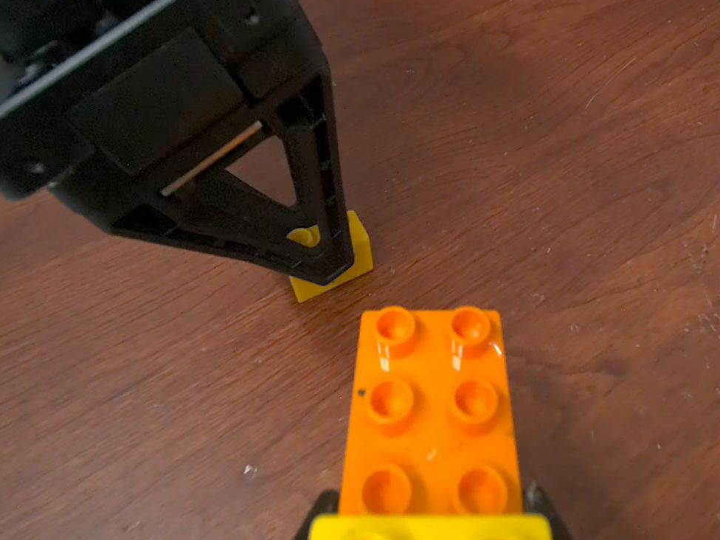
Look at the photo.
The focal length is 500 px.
[request] I need to know if the surface at (262, 32) is closer than 5 centimeters to the camera. Format: JSON
[reply] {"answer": false}
[request] What is the distance between the camera and the carrot at (432, 407)? (in centimetres) Format: JSON
[reply] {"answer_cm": 9.2}
[request] The surface at (457, 504) and the surface at (1, 529): which one is nearer to the camera? Format: JSON
[reply] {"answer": "surface at (457, 504)"}
